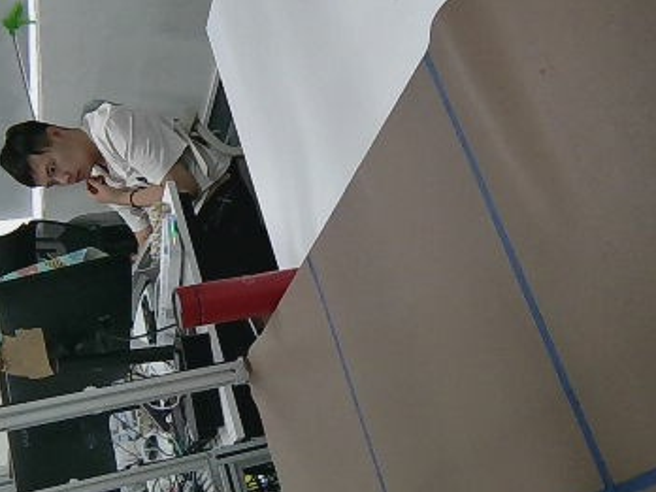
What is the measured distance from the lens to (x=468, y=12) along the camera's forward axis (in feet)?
2.296

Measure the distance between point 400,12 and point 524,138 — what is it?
1.344ft

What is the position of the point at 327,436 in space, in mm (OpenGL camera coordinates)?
(-1, -252, -1148)

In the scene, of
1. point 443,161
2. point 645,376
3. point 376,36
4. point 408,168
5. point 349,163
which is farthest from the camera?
point 349,163

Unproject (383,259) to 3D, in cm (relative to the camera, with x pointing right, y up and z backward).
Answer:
(5.8, -1.4, -91.5)

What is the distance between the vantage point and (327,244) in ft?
3.447

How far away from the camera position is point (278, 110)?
1432 millimetres

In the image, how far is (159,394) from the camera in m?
1.356

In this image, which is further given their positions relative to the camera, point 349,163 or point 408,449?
point 349,163

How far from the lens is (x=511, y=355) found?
2.363ft

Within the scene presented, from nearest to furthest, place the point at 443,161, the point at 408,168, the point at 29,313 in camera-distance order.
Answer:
the point at 443,161
the point at 408,168
the point at 29,313

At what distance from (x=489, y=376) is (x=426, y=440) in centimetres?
15.8

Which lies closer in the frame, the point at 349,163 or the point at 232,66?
the point at 349,163

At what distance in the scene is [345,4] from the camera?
1.144 meters

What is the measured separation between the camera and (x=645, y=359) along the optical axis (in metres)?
0.575

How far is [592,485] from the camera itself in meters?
0.644

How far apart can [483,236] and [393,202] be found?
0.162 m

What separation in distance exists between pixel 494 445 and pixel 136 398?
2.376 ft

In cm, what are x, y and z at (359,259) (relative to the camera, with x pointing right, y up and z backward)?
(3.5, -1.5, -97.0)

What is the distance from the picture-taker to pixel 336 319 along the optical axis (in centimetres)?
106.1

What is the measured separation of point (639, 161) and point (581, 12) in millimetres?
110

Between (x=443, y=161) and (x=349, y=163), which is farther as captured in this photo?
(x=349, y=163)

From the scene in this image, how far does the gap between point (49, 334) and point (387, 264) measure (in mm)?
1435
